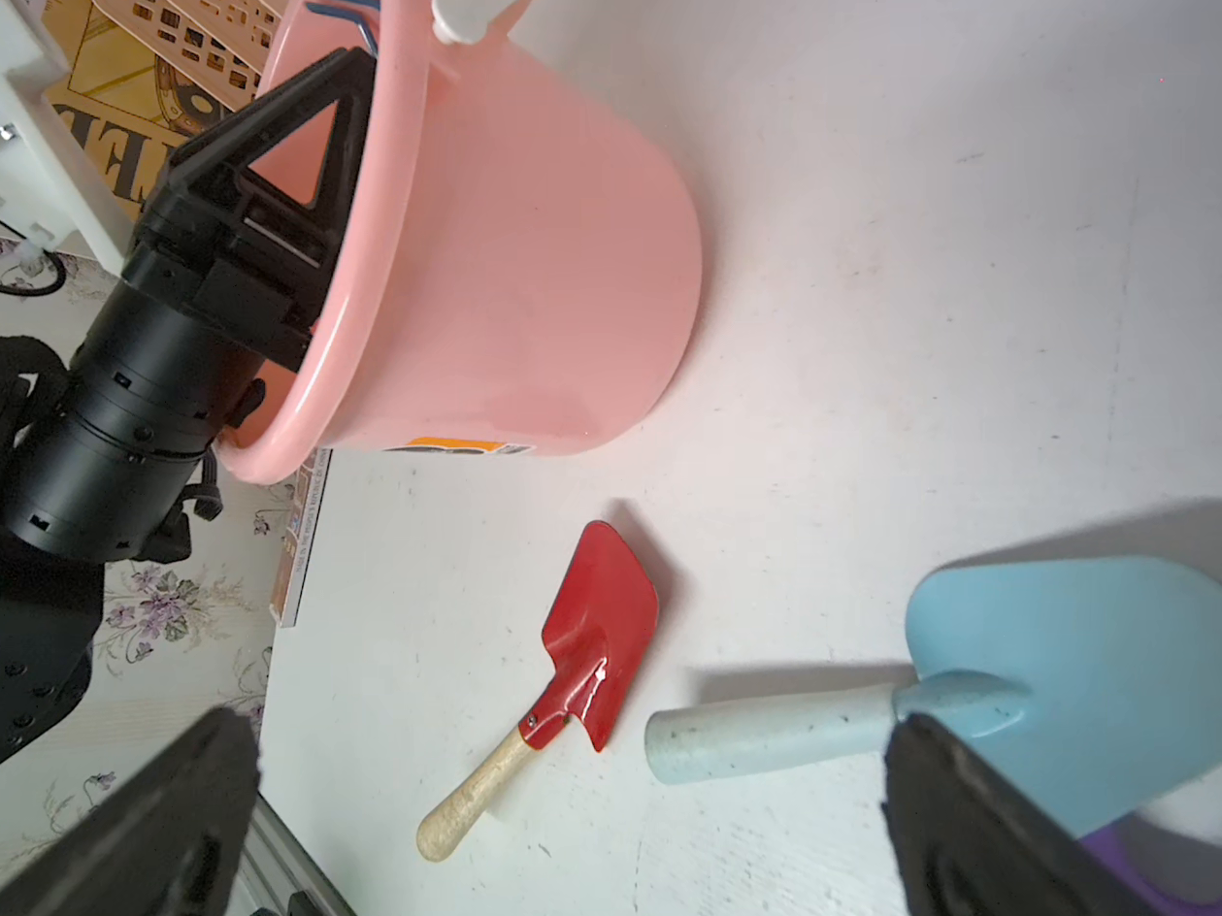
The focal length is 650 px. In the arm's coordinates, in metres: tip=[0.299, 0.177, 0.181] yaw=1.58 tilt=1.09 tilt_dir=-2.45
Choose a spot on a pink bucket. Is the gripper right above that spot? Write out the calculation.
Pink bucket: pixel (519, 270)
Where the gripper would land: (996, 665)
Offset right in the picture: about -0.098 m
Offset up in the picture: about 0.124 m
Picture right, in the arm's axes = (cos(yaw), sin(yaw)) = (cos(1.58), sin(1.58)) = (-0.009, 1.000)
Picture up, in the arm's axes = (-sin(yaw), cos(yaw)) = (-1.000, -0.009)
Move = offset right * picture right + offset up * picture up = -0.098 * (-0.009, 1.000) + 0.124 * (-1.000, -0.009) = (-0.123, -0.099) m
Target = tip + move = (0.299, 0.177) + (-0.123, -0.099) = (0.176, 0.078) m
Distance to move = sqrt((-0.123)^2 + (-0.099)^2) = 0.158 m
Lined up (within 0.02 m)? 0.158 >= 0.02, so no
